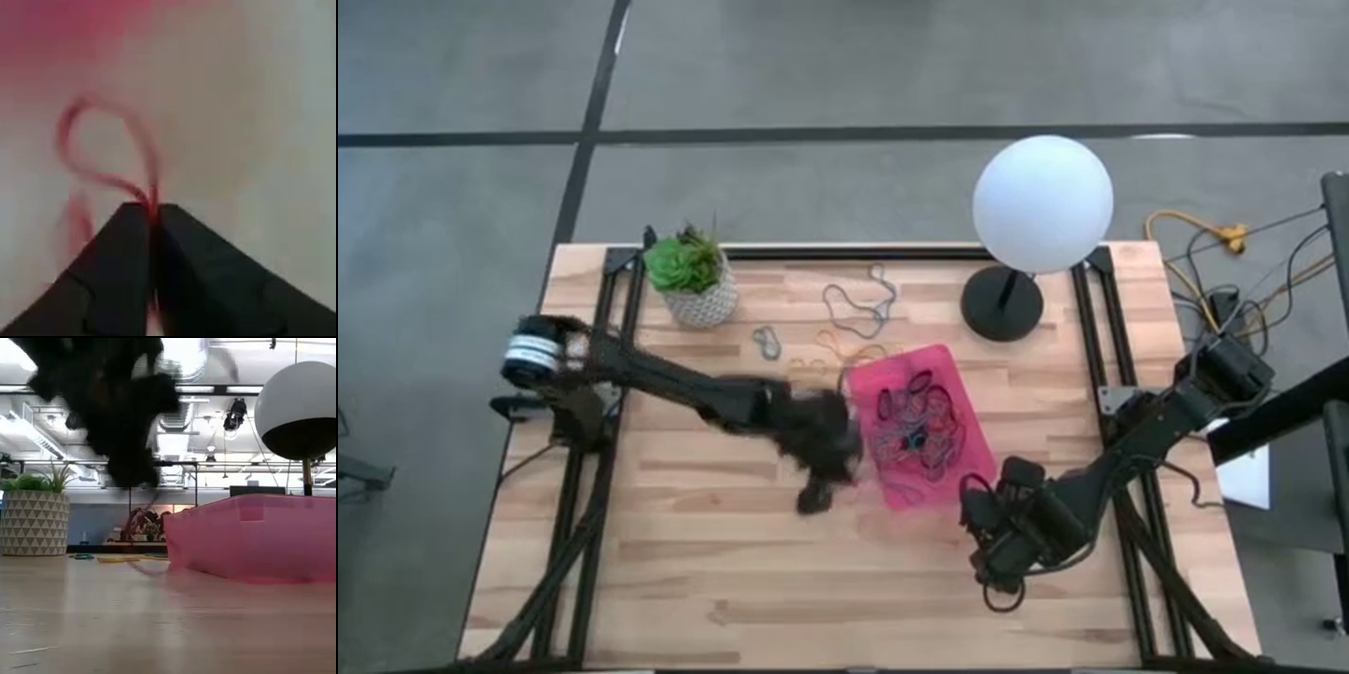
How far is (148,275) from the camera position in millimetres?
78

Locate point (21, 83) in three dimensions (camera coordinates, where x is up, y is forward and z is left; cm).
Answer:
(2.6, 16.2, 4.4)

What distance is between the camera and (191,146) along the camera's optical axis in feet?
0.598

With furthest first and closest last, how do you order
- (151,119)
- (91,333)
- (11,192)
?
(151,119) → (11,192) → (91,333)

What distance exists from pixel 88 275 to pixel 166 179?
0.103 m

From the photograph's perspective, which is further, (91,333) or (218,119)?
(218,119)

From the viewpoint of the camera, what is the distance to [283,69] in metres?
0.204

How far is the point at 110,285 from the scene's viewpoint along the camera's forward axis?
7.1cm

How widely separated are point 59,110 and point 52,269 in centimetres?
4.7

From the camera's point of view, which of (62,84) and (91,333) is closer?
(91,333)

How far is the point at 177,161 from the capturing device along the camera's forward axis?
179mm

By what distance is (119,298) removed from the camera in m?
0.068

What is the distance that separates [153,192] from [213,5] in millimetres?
72

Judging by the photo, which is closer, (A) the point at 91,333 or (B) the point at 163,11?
(A) the point at 91,333

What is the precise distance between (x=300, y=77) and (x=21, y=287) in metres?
0.123

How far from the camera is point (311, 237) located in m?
0.194

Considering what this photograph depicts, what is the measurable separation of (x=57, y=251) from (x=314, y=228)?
0.089m

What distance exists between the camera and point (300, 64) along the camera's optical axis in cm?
20.8

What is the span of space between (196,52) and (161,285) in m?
0.113

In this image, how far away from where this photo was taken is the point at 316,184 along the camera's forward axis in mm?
200

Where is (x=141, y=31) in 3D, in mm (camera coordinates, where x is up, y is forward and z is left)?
(45, 183, 9)

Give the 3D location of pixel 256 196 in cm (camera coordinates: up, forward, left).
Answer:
(-0.9, 18.8, -2.8)

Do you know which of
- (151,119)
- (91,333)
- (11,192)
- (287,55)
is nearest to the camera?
(91,333)
